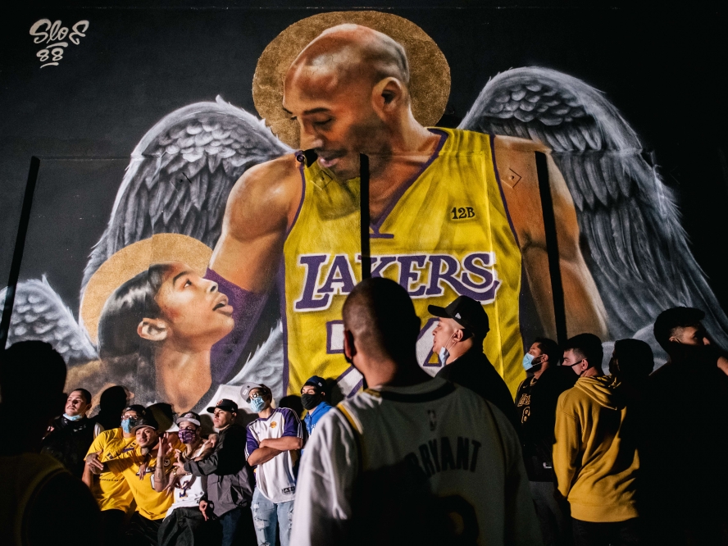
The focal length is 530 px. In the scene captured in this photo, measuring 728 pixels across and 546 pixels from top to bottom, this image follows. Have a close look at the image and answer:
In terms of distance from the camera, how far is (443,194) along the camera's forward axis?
7.11 m

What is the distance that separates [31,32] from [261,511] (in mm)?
7791

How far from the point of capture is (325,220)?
7064 millimetres

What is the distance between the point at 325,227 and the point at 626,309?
406cm

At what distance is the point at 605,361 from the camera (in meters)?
6.60

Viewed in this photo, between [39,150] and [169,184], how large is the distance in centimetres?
204

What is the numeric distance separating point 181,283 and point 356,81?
12.1 feet

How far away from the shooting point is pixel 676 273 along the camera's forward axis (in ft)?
22.9

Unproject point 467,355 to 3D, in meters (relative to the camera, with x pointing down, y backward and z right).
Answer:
(0.48, -3.11, 0.61)

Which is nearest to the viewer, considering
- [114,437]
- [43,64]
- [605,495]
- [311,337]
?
[605,495]

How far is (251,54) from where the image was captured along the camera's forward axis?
7829mm

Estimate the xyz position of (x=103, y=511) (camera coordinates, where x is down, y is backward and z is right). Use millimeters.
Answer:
(2365, -5274, -2585)

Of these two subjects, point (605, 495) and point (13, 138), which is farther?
point (13, 138)

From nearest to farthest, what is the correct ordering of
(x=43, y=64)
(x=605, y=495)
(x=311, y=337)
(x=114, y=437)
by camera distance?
(x=605, y=495) < (x=114, y=437) < (x=311, y=337) < (x=43, y=64)

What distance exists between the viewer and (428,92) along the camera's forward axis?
7.56m

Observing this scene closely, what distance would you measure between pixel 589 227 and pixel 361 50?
4.06m

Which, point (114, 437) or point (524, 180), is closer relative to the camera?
point (114, 437)

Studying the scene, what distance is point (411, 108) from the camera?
7482 millimetres

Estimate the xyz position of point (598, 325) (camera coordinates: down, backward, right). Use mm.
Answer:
(665, -6764, 2990)

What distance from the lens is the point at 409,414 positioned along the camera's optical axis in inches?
67.2

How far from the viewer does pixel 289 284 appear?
6.85 m

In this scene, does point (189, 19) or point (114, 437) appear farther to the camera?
point (189, 19)

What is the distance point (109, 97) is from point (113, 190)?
1.53 meters
